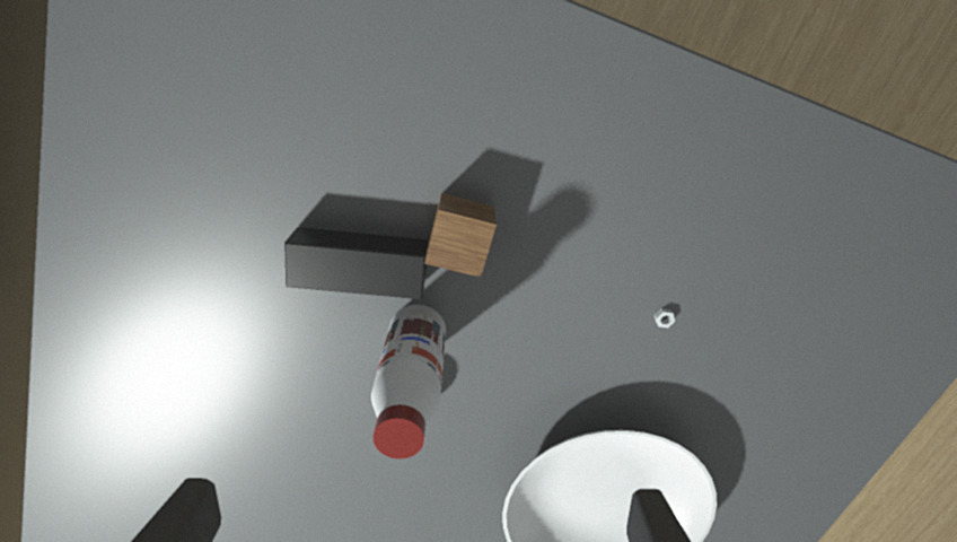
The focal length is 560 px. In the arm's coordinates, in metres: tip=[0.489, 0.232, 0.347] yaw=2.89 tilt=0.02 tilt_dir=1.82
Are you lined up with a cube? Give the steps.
Cube: at (461, 235)
Where the gripper would land: (456, 186)
Offset right in the picture ~ 0.005 m
Offset up in the picture ~ -0.023 m
Picture right, in the arm's axes = (cos(yaw), sin(yaw)) = (cos(2.89), sin(2.89)) = (-0.969, 0.249)
Picture up, in the arm's axes = (-sin(yaw), cos(yaw)) = (-0.249, -0.969)
Move = offset right * picture right + offset up * picture up = 0.005 * (-0.969, 0.249) + (-0.023) * (-0.249, -0.969) = (0.001, 0.024) m
New position = tip + move = (0.489, 0.232) + (0.001, 0.024) = (0.490, 0.256) m
Distance to move = sqrt(0.001**2 + 0.024**2) = 0.024 m
Lined up (within 0.02 m)? 0.024 >= 0.02, so no
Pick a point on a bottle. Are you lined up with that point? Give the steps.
Bottle: at (409, 381)
Where the gripper would land: (456, 186)
Offset right in the picture ~ -0.024 m
Offset up in the picture ~ -0.098 m
Picture right, in the arm's axes = (cos(yaw), sin(yaw)) = (cos(2.89), sin(2.89)) = (-0.969, 0.249)
Picture up, in the arm's axes = (-sin(yaw), cos(yaw)) = (-0.249, -0.969)
Move = offset right * picture right + offset up * picture up = -0.024 * (-0.969, 0.249) + (-0.098) * (-0.249, -0.969) = (0.048, 0.089) m
New position = tip + move = (0.489, 0.232) + (0.048, 0.089) = (0.537, 0.321) m
Distance to move = sqrt(0.048**2 + 0.089**2) = 0.101 m
Lined up (within 0.02 m)? 0.101 >= 0.02, so no
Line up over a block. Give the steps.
Block: at (356, 263)
Where the gripper would land: (456, 186)
Offset right in the picture ~ -0.067 m
Offset up in the picture ~ -0.048 m
Picture right, in the arm's axes = (cos(yaw), sin(yaw)) = (cos(2.89), sin(2.89)) = (-0.969, 0.249)
Picture up, in the arm's axes = (-sin(yaw), cos(yaw)) = (-0.249, -0.969)
Move = offset right * picture right + offset up * picture up = -0.067 * (-0.969, 0.249) + (-0.048) * (-0.249, -0.969) = (0.077, 0.030) m
New position = tip + move = (0.489, 0.232) + (0.077, 0.030) = (0.566, 0.262) m
Distance to move = sqrt(0.077**2 + 0.030**2) = 0.083 m
Already lined up (within 0.02 m)? 0.083 >= 0.02, so no
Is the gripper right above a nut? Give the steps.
Nut: at (667, 321)
Where the gripper would land: (456, 186)
Offset right in the picture ~ 0.168 m
Offset up in the picture ~ -0.102 m
Picture right, in the arm's axes = (cos(yaw), sin(yaw)) = (cos(2.89), sin(2.89)) = (-0.969, 0.249)
Picture up, in the arm's axes = (-sin(yaw), cos(yaw)) = (-0.249, -0.969)
Move = offset right * picture right + offset up * picture up = 0.168 * (-0.969, 0.249) + (-0.102) * (-0.249, -0.969) = (-0.137, 0.141) m
New position = tip + move = (0.489, 0.232) + (-0.137, 0.141) = (0.352, 0.373) m
Distance to move = sqrt((-0.137)**2 + 0.141**2) = 0.197 m
Lined up (within 0.02 m)? 0.197 >= 0.02, so no
